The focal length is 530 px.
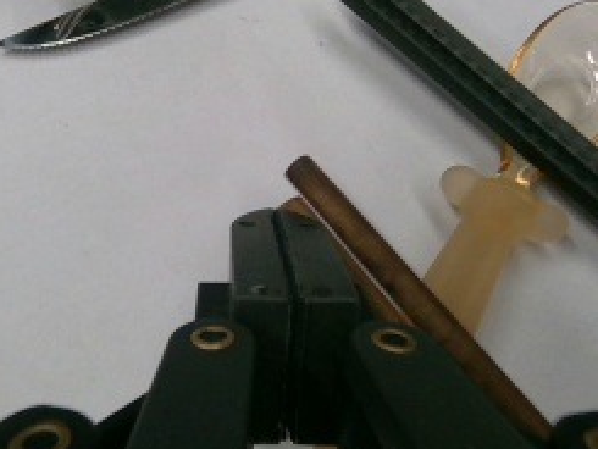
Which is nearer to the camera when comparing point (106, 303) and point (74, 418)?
point (74, 418)

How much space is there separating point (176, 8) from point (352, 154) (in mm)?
77

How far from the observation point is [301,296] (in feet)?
0.242

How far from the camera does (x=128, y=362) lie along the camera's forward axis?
11.8 centimetres

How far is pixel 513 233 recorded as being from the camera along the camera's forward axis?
11.9 centimetres

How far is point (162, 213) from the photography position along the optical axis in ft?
0.438

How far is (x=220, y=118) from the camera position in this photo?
0.145m

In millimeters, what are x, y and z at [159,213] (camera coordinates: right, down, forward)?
(-36, -3, 134)

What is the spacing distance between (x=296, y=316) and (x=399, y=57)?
0.329 ft

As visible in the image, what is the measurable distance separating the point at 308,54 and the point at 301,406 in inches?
4.21

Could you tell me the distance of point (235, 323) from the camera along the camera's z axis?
72 millimetres

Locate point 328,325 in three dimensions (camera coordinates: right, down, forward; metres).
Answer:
(0.004, 0.014, 0.074)

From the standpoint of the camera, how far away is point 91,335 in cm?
12.1

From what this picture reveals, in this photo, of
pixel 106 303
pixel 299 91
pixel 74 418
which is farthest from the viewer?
pixel 299 91

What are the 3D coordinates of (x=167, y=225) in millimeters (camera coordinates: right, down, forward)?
(-34, 0, 132)

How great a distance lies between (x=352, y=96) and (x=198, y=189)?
0.160ft

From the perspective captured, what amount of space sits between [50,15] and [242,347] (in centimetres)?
15.1

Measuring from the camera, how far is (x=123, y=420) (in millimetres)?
61

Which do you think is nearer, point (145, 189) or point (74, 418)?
point (74, 418)

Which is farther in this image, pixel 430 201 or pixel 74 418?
pixel 430 201

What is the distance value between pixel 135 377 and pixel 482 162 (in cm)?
9.7

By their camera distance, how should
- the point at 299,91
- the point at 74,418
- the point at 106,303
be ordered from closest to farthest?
the point at 74,418 < the point at 106,303 < the point at 299,91

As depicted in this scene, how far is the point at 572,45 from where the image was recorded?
14.9 centimetres
